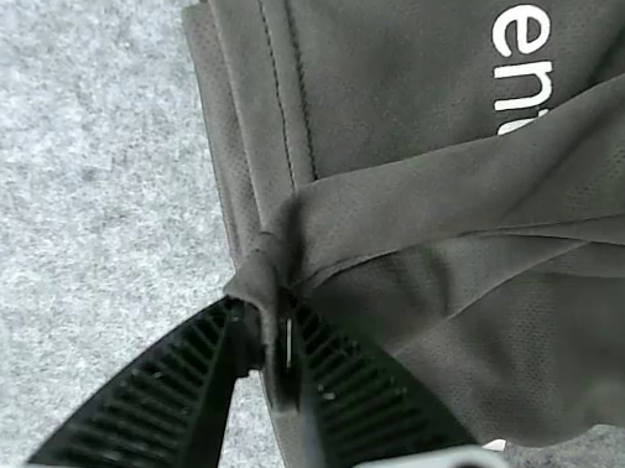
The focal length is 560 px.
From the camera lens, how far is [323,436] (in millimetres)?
87

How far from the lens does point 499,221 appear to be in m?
0.145

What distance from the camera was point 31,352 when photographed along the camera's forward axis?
0.177 m

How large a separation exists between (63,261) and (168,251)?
3.1cm

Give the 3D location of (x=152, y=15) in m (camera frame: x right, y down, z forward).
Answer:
(-0.040, -0.055, 0.138)

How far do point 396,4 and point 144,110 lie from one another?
0.070 metres

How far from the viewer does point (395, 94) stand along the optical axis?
0.140 metres

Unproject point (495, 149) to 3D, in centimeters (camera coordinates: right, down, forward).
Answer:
(4.4, -2.1, 13.8)

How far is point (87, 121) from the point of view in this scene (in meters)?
0.148

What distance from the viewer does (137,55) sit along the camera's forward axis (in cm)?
14.2

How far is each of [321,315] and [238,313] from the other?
1.7cm

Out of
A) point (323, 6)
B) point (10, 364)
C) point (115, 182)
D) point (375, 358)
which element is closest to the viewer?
point (375, 358)

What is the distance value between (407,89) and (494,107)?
0.073ft

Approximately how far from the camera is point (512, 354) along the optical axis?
6.59 inches

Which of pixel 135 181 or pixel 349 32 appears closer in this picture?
pixel 349 32

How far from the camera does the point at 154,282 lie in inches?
6.65

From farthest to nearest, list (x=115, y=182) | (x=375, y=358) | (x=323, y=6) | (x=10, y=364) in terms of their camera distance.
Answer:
1. (x=10, y=364)
2. (x=115, y=182)
3. (x=323, y=6)
4. (x=375, y=358)

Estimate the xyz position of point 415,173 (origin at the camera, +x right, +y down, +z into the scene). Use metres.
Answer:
(0.025, -0.015, 0.139)

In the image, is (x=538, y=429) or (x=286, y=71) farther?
(x=538, y=429)

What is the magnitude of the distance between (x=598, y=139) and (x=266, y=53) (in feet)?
0.272

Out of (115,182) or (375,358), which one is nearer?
(375,358)

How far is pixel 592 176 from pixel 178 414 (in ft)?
0.368

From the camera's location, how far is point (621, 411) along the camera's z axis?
0.172 m
